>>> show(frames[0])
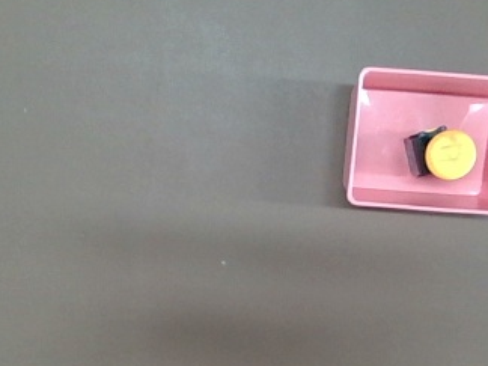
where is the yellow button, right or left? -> right
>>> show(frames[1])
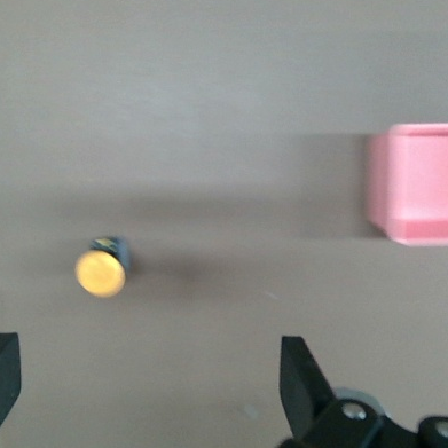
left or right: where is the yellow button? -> left
